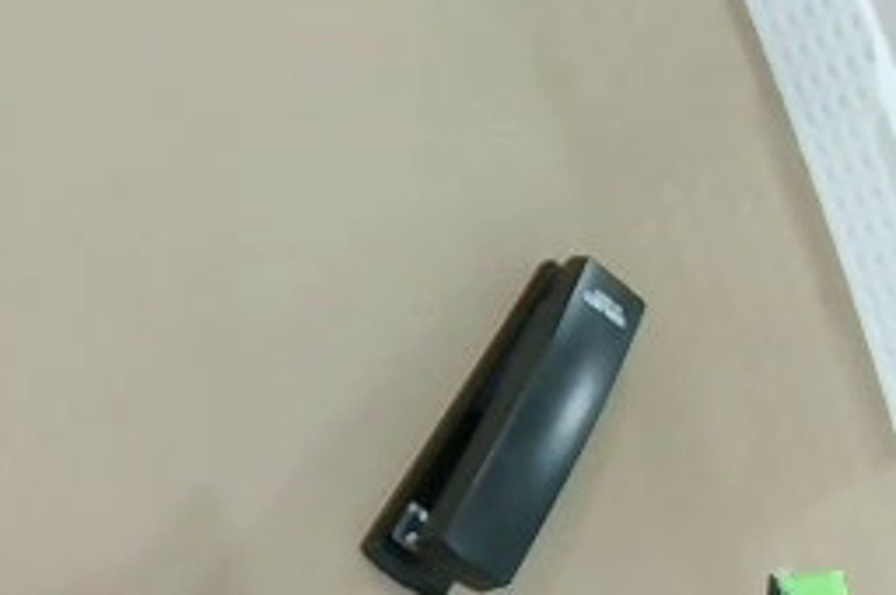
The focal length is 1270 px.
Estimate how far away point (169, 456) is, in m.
0.40
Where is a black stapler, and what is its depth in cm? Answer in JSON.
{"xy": [460, 523], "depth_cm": 36.5}
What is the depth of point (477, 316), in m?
0.43
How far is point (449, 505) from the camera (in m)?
0.37
